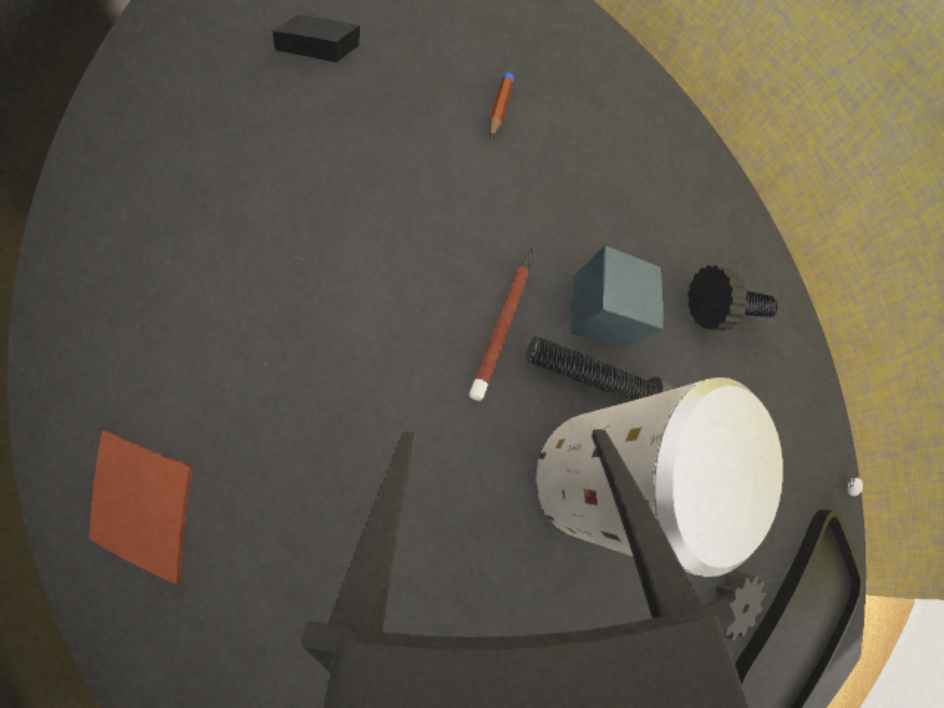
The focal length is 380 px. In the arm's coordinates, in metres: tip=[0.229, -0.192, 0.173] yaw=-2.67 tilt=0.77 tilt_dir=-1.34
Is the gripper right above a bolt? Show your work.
Bolt: at (592, 370)
Where the gripper would land if lowered straight down: (462, 444)
Error right in the image ≈ 0.071 m
Error up in the image ≈ 0.039 m
Image right, in the arm's axes = (cos(yaw), sin(yaw)) = (cos(-2.67), sin(-2.67)) = (-0.891, -0.454)
Image up, in the arm's axes = (-sin(yaw), cos(yaw)) = (0.454, -0.891)
Move = error right × image right + error up × image up = 0.071 × (-0.891, -0.454) + 0.039 × (0.454, -0.891) = (-0.046, -0.067) m
Target = tip + move = (0.229, -0.192) + (-0.046, -0.067) = (0.183, -0.259) m
Length of the move = √((-0.046)² + (-0.067)²) = 0.081 m
Lined up (within 0.02 m)? 0.081 ≥ 0.02, so no
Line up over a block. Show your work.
Block: at (617, 298)
Where the gripper would land if lowered straight down: (462, 444)
Error right in the image ≈ 0.078 m
Error up in the image ≈ 0.075 m
Image right, in the arm's axes = (cos(yaw), sin(yaw)) = (cos(-2.67), sin(-2.67)) = (-0.891, -0.454)
Image up, in the arm's axes = (-sin(yaw), cos(yaw)) = (0.454, -0.891)
Move = error right × image right + error up × image up = 0.078 × (-0.891, -0.454) + 0.075 × (0.454, -0.891) = (-0.035, -0.102) m
Target = tip + move = (0.229, -0.192) + (-0.035, -0.102) = (0.194, -0.294) m
Length of the move = √((-0.035)² + (-0.102)²) = 0.108 m
Already lined up (within 0.02 m)? 0.108 ≥ 0.02, so no
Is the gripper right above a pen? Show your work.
Pen: at (500, 331)
Where the gripper would land if lowered straight down: (462, 444)
Error right in the image ≈ 0.021 m
Error up in the image ≈ 0.062 m
Image right, in the arm's axes = (cos(yaw), sin(yaw)) = (cos(-2.67), sin(-2.67)) = (-0.891, -0.454)
Image up, in the arm's axes = (-sin(yaw), cos(yaw)) = (0.454, -0.891)
Move = error right × image right + error up × image up = 0.021 × (-0.891, -0.454) + 0.062 × (0.454, -0.891) = (0.009, -0.065) m
Target = tip + move = (0.229, -0.192) + (0.009, -0.065) = (0.238, -0.257) m
Length of the move = √(0.009² + (-0.065)²) = 0.066 m
Lined up (within 0.02 m)? 0.066 ≥ 0.02, so no
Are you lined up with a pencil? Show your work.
Pencil: at (500, 103)
Where the gripper would land if lowered straight down: (462, 444)
Error right in the image ≈ 0.027 m
Error up in the image ≈ 0.260 m
Image right, in the arm's axes = (cos(yaw), sin(yaw)) = (cos(-2.67), sin(-2.67)) = (-0.891, -0.454)
Image up, in the arm's axes = (-sin(yaw), cos(yaw)) = (0.454, -0.891)
Move = error right × image right + error up × image up = 0.027 × (-0.891, -0.454) + 0.260 × (0.454, -0.891) = (0.094, -0.244) m
Target = tip + move = (0.229, -0.192) + (0.094, -0.244) = (0.323, -0.436) m
Length of the move = √(0.094² + (-0.244)²) = 0.261 m
Lined up (within 0.02 m)? 0.261 ≥ 0.02, so no
